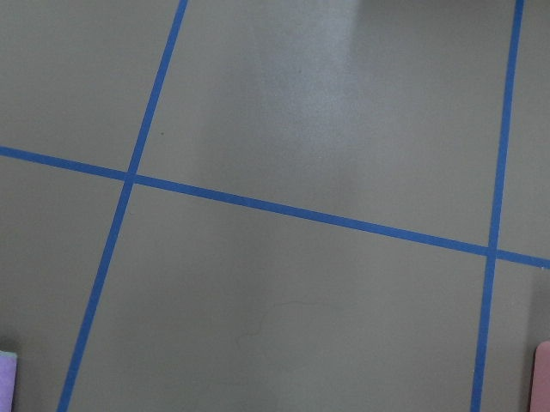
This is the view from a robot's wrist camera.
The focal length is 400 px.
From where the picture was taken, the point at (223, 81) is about 45.3 centimetres away.
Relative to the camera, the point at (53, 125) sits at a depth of 43.9 centimetres.
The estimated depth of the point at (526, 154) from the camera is 44.6 centimetres.
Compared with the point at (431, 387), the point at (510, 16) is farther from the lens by 7.8 centimetres.
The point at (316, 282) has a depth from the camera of 41.5 centimetres.
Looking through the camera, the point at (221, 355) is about 39.9 centimetres away.
